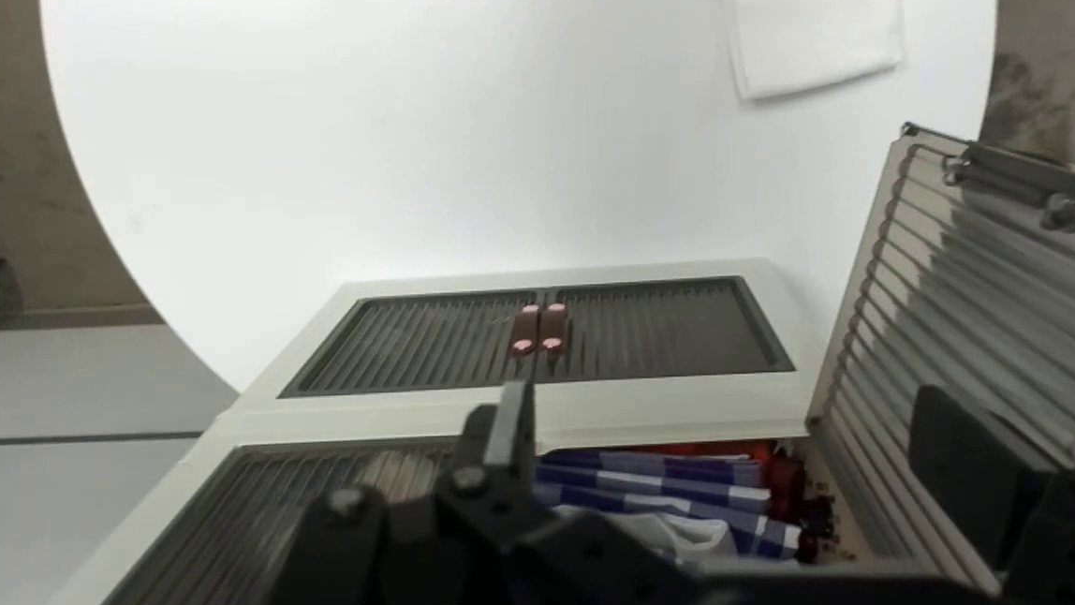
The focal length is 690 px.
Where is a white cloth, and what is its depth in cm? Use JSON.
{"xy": [812, 39], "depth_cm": 64.1}
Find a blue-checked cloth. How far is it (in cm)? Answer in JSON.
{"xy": [766, 538], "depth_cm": 42.3}
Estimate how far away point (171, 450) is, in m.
1.020
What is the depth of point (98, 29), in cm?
66.6
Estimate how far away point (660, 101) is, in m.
0.672
